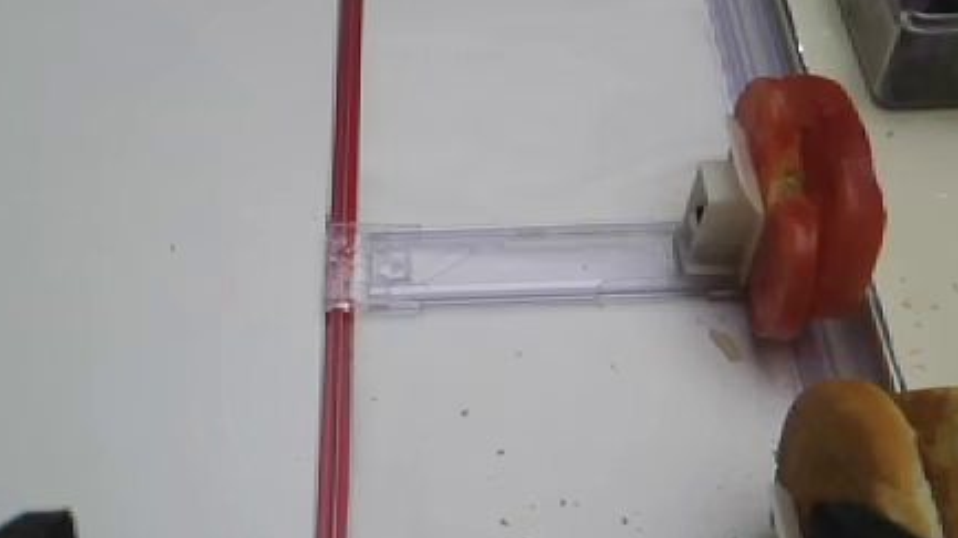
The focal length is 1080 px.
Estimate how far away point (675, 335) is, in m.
0.388
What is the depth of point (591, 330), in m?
0.390
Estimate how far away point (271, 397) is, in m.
0.378
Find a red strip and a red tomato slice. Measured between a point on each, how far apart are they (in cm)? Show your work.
Red strip: pixel (332, 481), depth ≈ 36.0 cm
Red tomato slice: pixel (784, 260), depth ≈ 34.2 cm
Offset in the image plane ≈ 16.1 cm
Depth offset = 36.0 - 34.2 = 1.8 cm
Straight-line distance = √(offset in the image plane² + depth offset²) = √(16.1² + 1.8²) = 16.2 cm
